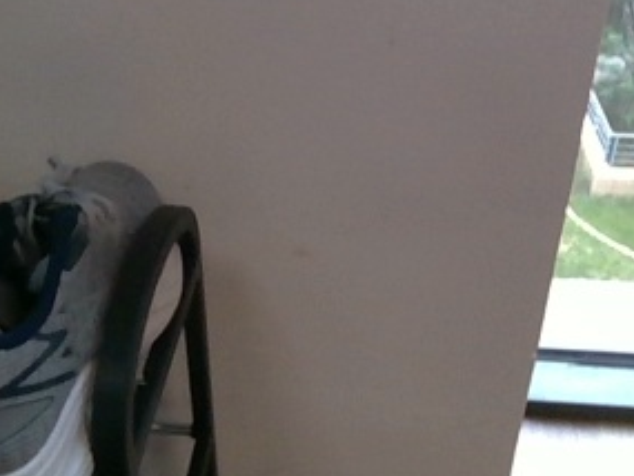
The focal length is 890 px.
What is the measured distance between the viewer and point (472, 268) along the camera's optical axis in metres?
0.618

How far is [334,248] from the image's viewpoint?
1.995 feet

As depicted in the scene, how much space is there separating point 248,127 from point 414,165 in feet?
0.362

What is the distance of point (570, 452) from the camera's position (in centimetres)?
117.1

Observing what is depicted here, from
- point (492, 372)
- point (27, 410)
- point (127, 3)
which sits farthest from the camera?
point (492, 372)

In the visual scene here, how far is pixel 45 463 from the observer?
1.304 ft

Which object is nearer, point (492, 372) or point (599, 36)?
point (599, 36)

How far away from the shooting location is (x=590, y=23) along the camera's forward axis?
0.522m

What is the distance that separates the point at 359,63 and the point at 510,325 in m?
0.230

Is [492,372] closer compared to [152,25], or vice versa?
[152,25]

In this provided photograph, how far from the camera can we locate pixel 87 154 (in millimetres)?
568

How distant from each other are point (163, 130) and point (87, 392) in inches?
7.98

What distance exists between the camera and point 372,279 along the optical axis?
2.046 ft

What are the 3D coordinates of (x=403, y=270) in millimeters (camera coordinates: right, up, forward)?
(60, -22, 619)

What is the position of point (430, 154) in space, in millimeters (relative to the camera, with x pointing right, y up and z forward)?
(72, 54, 571)

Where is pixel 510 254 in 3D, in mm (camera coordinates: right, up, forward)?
(132, -11, 612)

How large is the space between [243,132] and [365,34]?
0.325ft

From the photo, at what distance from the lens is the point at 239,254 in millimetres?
610

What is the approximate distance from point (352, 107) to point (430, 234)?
0.108 metres

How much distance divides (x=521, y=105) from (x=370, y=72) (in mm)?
96

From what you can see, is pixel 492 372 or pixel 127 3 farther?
pixel 492 372

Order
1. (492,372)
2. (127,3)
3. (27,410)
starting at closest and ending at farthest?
(27,410), (127,3), (492,372)

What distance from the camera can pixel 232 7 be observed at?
0.521m
